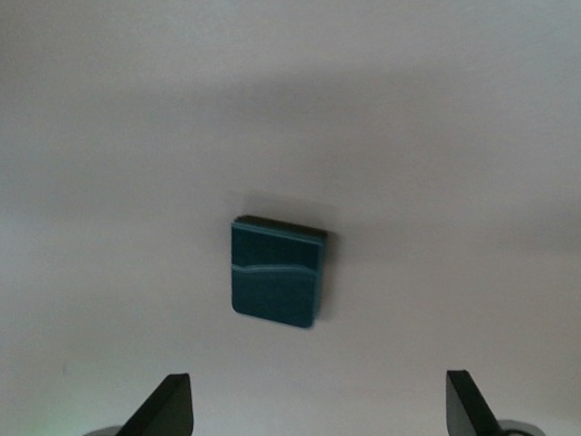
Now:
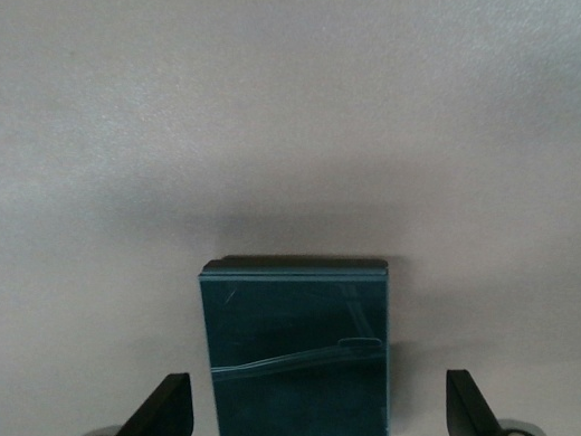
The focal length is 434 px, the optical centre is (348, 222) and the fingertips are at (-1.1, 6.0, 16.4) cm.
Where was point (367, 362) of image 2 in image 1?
[306, 281]
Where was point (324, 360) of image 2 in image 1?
[287, 275]
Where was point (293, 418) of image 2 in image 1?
[268, 300]
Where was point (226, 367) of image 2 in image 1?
[239, 269]
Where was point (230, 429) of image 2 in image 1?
[236, 300]
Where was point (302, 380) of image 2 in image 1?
[275, 283]
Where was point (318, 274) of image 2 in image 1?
[290, 235]
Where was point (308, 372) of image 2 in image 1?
[278, 280]
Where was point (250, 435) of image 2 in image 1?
[246, 305]
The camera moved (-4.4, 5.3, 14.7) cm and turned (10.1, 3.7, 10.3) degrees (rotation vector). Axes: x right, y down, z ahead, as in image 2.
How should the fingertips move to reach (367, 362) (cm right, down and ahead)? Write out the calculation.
In image 1: (306, 281)
Lens distortion: small
With the camera's turn undone = (306, 281) rotated by (-10.1, -3.7, -10.3) degrees = (294, 372)
Parallax in x = 294 - 367 = -73 px
Pixels from centre = 294 - 348 = -54 px
Depth = (focal length × move right - pixels from centre × move ahead) / parallax = (434 × (-4.4) - (-54) × 14.7) / (-73) = (-1909.6 - (-793.8)) / (-73) = -1115.8 / (-73) = 15.3 cm
Right of the camera = (x - centre x) × depth / focal length = (367 - 348) × 15.3 / 434 = 0.7 cm
Down from the camera = (y - centre y) × depth / focal length = (362 - 222) × 15.3 / 434 = 4.9 cm
From the fingertips = (right, down, depth) - fingertips = (0.7, 4.9, 15.3) - (-1.1, 6.0, 16.4) = (1.8, -1.1, -1.1) cm
If I closed now, would that point be between the fingertips? maybe
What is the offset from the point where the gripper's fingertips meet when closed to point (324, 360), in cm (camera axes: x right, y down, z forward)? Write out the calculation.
In image 1: (287, 275)
Lens distortion: small
With the camera's turn undone = (287, 275) rotated by (-10.1, -3.7, -10.3) degrees = (273, 369)
Parallax in x = 273 - 324 = -51 px
Pixels from centre = 273 - 348 = -75 px
Depth = (focal length × move right - pixels from centre × move ahead) / parallax = (434 × (-4.4) - (-75) × 14.7) / (-51) = (-1909.6 - (-1102.5)) / (-51) = -807.1 / (-51) = 15.8 cm
Right of the camera = (x - centre x) × depth / focal length = (324 - 348) × 15.8 / 434 = -0.9 cm
Down from the camera = (y - centre y) × depth / focal length = (360 - 222) × 15.8 / 434 = 5.0 cm
From the fingertips = (right, down, depth) - fingertips = (-0.9, 5.0, 15.8) - (-1.1, 6.0, 16.4) = (0.2, -1.0, -0.6) cm
If I closed now, would that point be between the fingertips? yes
